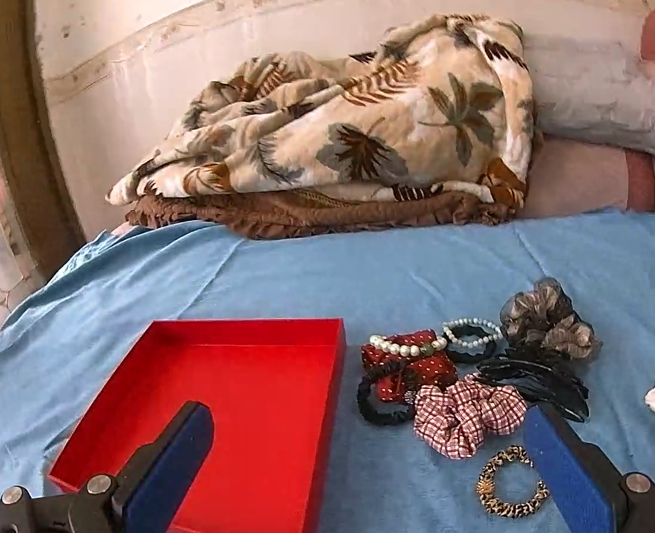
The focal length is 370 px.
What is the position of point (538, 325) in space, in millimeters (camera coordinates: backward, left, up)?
(-291, -192, -52)

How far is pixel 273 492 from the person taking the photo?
9.06 inches

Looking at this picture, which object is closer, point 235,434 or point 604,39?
point 235,434

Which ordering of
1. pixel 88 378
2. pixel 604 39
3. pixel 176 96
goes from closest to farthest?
pixel 88 378
pixel 604 39
pixel 176 96

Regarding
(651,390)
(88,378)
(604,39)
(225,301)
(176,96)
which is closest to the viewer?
(651,390)

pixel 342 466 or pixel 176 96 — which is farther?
pixel 176 96

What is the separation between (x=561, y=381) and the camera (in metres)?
0.237

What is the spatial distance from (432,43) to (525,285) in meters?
0.522

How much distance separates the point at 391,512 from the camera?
0.204 meters

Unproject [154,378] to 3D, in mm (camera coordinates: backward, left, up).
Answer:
(-358, 195, -118)

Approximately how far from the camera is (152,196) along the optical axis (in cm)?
77.8

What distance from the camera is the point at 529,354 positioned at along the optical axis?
27.1 centimetres

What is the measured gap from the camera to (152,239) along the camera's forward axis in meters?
0.672

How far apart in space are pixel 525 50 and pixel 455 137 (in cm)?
31.9

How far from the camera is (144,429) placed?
293 mm

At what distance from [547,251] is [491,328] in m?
0.215

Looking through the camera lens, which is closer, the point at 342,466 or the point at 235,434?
the point at 342,466

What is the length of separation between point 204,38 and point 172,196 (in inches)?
19.62

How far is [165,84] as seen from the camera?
910mm

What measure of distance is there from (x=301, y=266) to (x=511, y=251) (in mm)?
316

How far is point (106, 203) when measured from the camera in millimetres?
1132

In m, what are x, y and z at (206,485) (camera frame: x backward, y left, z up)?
(-0.237, 0.100, -0.167)

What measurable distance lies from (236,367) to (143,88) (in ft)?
3.235
